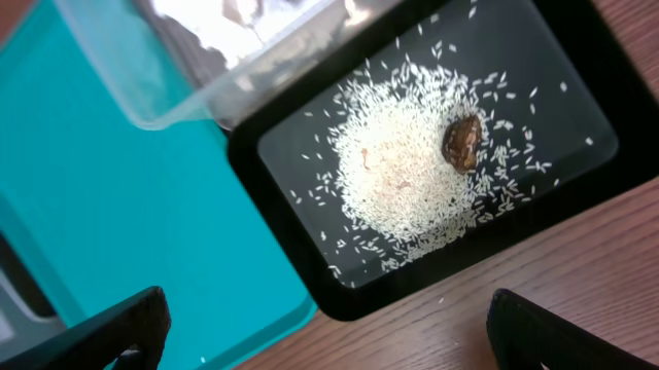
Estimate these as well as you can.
> I need to line up with the black tray at [602, 169]. How far sideways?
20.2 cm right
> The black tray at [602, 169] — how far ahead of the fingertips along the approach axis?
15.6 cm
